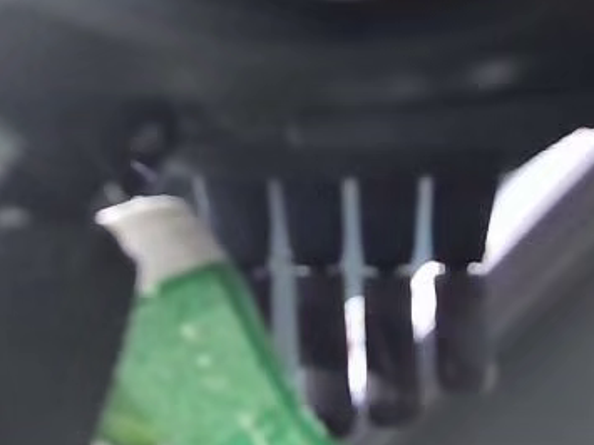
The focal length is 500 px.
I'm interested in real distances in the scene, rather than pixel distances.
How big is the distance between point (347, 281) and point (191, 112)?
0.051 m

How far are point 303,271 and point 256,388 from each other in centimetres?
2.9

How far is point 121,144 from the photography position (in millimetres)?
71

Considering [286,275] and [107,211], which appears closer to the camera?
[107,211]

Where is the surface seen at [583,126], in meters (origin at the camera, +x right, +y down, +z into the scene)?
(0.039, -0.013, 0.067)

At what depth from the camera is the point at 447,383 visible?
0.101m

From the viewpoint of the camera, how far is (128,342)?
0.260 feet

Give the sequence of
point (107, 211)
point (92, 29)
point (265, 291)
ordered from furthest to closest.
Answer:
point (265, 291) → point (107, 211) → point (92, 29)

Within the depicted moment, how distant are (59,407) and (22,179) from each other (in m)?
0.029

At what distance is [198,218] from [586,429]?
0.442 m

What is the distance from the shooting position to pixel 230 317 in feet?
0.272

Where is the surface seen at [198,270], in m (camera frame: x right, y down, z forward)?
(-0.015, 0.008, 0.083)

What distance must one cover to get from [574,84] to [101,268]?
6.4cm

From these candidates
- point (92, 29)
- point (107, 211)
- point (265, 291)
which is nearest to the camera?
point (92, 29)

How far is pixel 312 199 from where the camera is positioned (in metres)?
0.093

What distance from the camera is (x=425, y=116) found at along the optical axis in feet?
0.223

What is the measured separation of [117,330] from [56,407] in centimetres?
1.2

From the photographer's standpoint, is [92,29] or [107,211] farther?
[107,211]

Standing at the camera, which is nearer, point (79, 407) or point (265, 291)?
point (79, 407)

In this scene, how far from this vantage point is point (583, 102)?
0.209 feet

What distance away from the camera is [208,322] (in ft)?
0.268

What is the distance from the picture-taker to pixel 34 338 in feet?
0.210

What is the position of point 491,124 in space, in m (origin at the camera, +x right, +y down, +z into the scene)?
(0.027, -0.013, 0.068)
